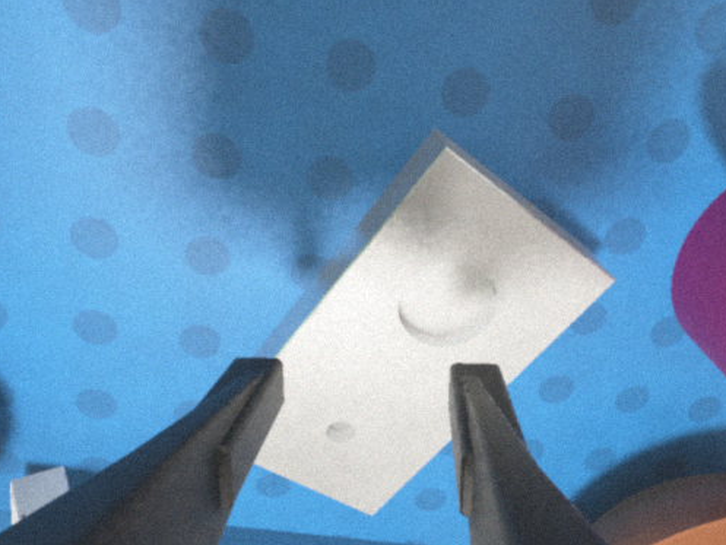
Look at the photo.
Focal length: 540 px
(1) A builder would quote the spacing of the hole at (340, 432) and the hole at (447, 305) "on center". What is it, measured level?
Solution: Approximately 5.4 centimetres
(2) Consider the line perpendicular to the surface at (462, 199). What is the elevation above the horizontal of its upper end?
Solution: Approximately 90°
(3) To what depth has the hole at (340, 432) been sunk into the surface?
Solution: Approximately 0.5 centimetres
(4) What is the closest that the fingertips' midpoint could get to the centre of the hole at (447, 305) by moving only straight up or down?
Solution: Approximately 2.3 centimetres
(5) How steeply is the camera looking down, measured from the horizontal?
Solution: Approximately 61°
